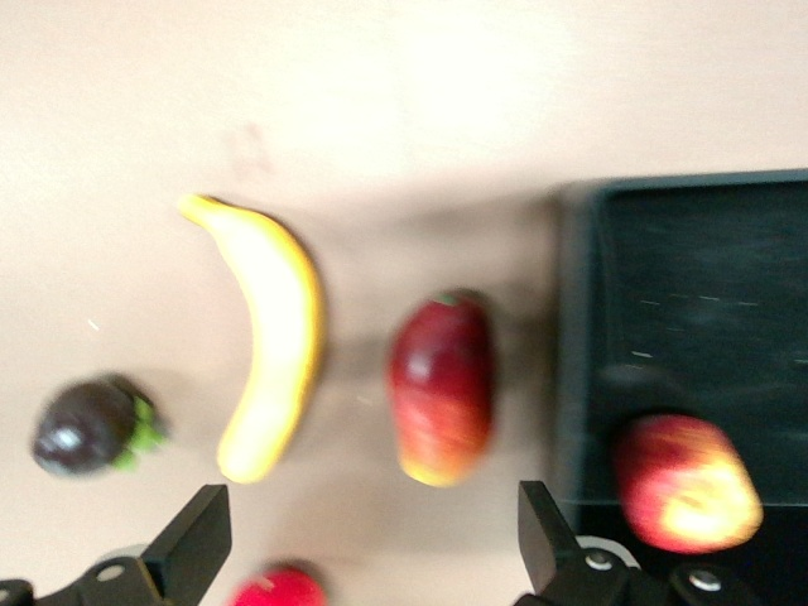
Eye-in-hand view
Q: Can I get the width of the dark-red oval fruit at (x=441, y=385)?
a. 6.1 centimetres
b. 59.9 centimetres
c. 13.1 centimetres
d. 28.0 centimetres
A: a. 6.1 centimetres
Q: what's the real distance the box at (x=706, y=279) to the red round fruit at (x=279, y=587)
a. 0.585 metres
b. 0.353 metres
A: b. 0.353 metres
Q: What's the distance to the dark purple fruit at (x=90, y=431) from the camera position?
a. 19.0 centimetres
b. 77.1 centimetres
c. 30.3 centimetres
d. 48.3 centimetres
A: c. 30.3 centimetres
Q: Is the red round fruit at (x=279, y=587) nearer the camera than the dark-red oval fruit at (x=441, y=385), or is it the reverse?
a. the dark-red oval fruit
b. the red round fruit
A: a. the dark-red oval fruit
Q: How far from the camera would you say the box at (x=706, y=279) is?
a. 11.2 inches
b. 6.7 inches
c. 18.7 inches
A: a. 11.2 inches
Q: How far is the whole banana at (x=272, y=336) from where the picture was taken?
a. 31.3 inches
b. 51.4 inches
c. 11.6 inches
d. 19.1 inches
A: c. 11.6 inches
